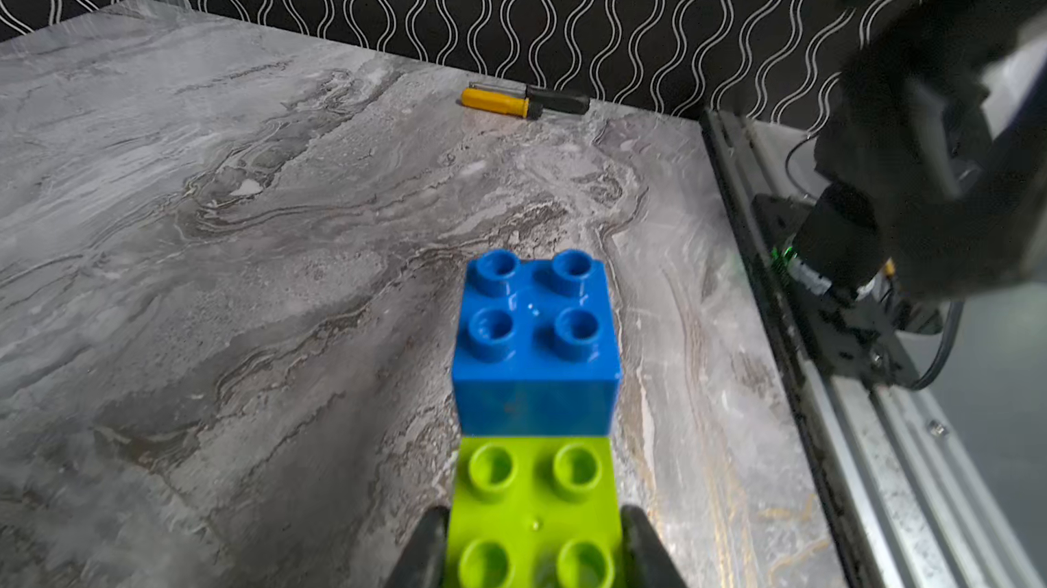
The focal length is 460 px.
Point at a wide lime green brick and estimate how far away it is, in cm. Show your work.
Position in the image: (537, 521)
Endpoints: (450, 519), (619, 519)
Size in the image = 619 - 450 = 169 px
Physical size ≈ 3.0 cm
Depth = focal length × physical size / size in the image = 460 × 3.0 / 169 = 8.2 cm
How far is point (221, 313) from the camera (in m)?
0.27
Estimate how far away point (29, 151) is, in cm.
33.9
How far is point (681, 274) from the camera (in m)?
0.37
